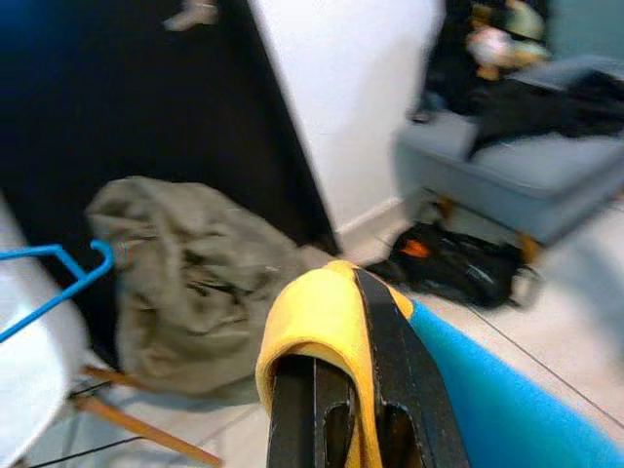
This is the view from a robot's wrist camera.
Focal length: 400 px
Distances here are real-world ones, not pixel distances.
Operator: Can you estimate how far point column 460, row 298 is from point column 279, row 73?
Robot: 74.7 centimeters
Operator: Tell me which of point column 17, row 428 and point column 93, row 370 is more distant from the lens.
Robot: point column 93, row 370
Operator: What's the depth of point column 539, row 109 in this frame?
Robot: 90.1 centimeters
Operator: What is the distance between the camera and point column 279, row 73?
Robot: 99.9 centimeters
